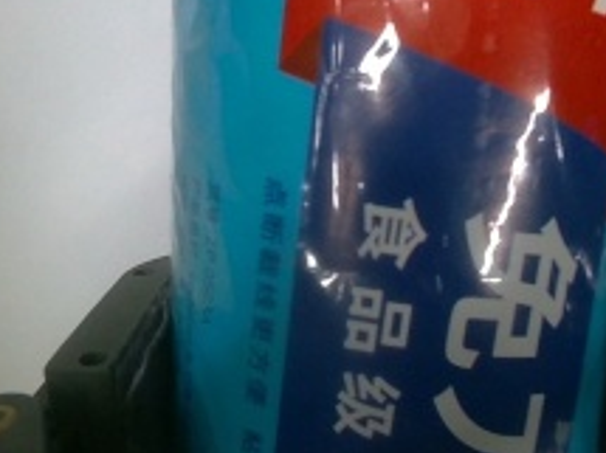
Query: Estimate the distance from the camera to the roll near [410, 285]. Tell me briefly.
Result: Its depth is about 2.2 inches.
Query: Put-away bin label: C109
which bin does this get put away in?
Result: It goes in bin C109.
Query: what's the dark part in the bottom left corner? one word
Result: Gripper
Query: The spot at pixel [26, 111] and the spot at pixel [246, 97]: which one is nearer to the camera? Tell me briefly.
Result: The spot at pixel [246, 97] is in front.
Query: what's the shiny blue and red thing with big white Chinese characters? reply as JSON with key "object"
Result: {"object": "plastic-wrapped package"}
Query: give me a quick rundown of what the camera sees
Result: A glossy plastic-wrapped package in cyan, dark blue and red fills most of the view, with white Chinese characters printed on it. A dark gripper part shows at the lower left, against a plain pale background.
